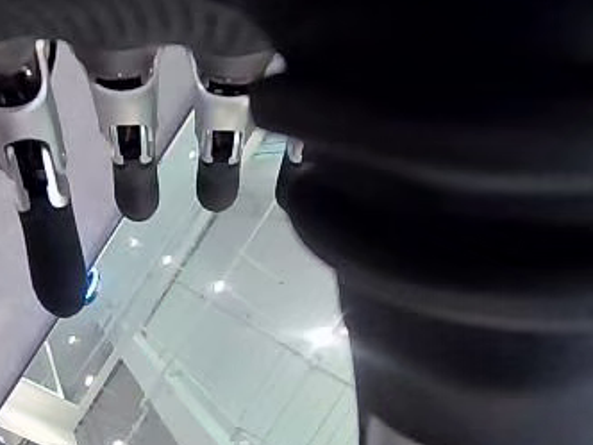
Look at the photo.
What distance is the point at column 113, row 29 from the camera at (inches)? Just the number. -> 3.1
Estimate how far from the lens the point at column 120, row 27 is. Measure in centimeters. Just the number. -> 7.9
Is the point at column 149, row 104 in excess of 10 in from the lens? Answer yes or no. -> No.
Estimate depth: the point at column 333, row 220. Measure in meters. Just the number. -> 0.066
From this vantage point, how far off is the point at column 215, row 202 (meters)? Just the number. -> 0.184
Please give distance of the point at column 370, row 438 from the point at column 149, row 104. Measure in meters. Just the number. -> 0.129
